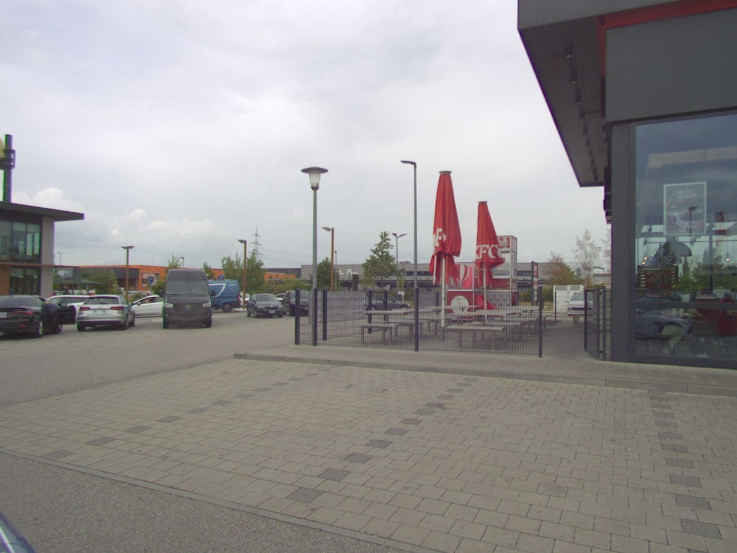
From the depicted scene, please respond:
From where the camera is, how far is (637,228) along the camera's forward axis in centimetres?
830

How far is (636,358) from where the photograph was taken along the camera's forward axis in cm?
818

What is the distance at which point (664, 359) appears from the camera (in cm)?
803

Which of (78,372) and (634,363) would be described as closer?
(634,363)

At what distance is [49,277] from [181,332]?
129 ft

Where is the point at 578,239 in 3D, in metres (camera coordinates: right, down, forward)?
(26.13, -4.48, 60.60)

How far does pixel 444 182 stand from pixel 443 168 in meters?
0.32

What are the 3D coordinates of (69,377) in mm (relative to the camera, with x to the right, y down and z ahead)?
(-4746, 1564, 8119)

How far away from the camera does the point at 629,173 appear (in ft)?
27.6

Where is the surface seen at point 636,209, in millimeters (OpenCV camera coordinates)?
(4601, -1123, 8330)

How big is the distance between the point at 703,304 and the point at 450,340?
5.65 metres

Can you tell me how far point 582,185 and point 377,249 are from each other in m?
19.0

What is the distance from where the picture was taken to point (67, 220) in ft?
170

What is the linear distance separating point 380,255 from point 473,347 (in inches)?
1142

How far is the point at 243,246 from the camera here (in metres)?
44.0

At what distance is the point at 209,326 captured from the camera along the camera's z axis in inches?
874

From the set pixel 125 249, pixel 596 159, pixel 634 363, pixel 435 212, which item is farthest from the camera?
pixel 125 249

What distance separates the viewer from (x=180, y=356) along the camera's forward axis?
1066 cm

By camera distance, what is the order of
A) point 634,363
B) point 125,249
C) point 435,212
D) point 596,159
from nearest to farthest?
point 634,363 → point 435,212 → point 596,159 → point 125,249

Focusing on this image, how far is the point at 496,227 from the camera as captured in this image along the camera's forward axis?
54.1 feet

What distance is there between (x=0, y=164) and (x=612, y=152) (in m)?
73.0

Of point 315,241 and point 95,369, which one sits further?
point 315,241

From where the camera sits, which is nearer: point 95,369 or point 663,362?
point 663,362
